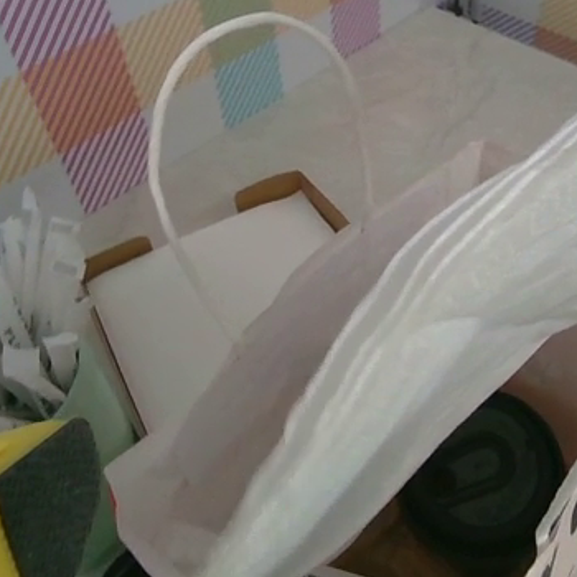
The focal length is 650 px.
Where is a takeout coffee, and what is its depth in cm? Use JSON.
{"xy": [485, 483], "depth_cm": 33.1}
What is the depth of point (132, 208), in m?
0.64
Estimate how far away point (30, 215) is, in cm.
32.5
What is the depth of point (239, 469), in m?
0.27
